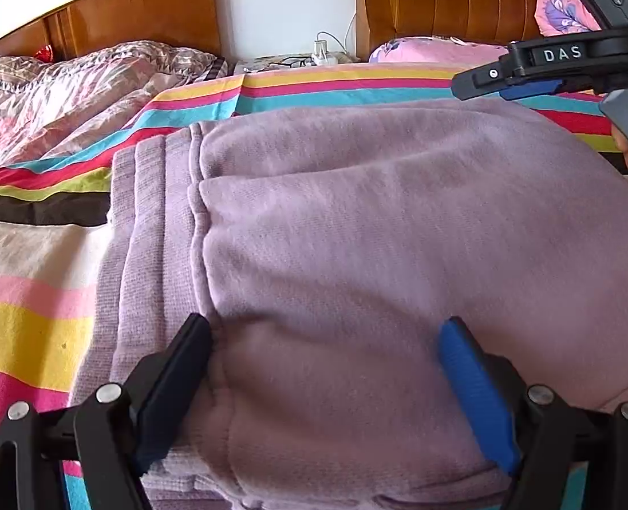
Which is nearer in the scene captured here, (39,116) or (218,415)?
(218,415)

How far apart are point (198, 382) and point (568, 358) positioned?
126 mm

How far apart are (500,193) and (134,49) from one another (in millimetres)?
1407

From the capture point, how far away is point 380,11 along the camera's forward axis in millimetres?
1190

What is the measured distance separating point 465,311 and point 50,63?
1.739 metres

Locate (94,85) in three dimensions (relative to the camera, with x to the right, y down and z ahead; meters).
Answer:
(-0.748, -0.554, 0.921)

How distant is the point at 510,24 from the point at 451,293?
5.754 ft

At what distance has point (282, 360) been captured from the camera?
4.13 inches

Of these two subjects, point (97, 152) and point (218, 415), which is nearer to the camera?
point (218, 415)

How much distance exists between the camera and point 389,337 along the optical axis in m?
0.111

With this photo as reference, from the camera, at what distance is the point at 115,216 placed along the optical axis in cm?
15.8

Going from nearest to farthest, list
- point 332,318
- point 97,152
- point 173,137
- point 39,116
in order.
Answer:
1. point 332,318
2. point 173,137
3. point 97,152
4. point 39,116

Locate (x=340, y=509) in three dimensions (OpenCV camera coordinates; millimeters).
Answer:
(6, 70, 78)

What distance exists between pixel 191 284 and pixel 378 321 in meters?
0.067

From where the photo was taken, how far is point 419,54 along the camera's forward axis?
0.977m

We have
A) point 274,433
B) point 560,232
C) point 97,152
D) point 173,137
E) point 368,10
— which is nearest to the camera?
point 274,433

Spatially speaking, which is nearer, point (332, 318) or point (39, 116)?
point (332, 318)

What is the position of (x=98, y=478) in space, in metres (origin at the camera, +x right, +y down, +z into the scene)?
(-0.040, 0.042, 0.047)

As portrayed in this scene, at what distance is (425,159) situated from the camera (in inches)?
6.54

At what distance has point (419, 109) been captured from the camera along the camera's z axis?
0.201 metres

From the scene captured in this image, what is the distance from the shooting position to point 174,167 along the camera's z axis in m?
0.170

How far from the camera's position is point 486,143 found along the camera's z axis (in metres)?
0.182

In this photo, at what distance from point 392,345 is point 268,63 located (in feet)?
4.617
